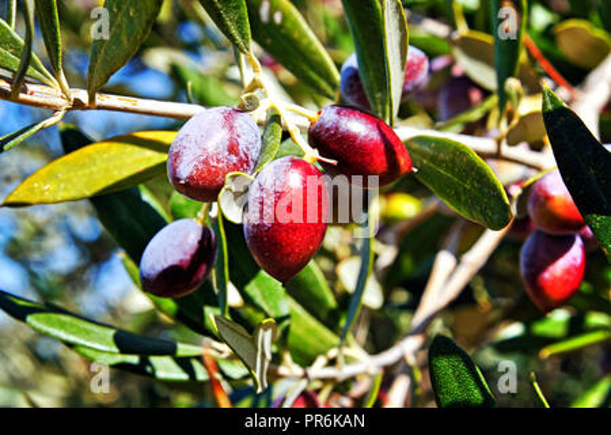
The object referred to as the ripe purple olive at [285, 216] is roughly 2.1 centimeters long.
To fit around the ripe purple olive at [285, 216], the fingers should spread 1.4 centimeters.
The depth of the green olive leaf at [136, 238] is 21.7 centimeters.
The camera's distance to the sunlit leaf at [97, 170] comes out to 19.7 centimeters.
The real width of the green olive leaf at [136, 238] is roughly 1.2 centimeters.
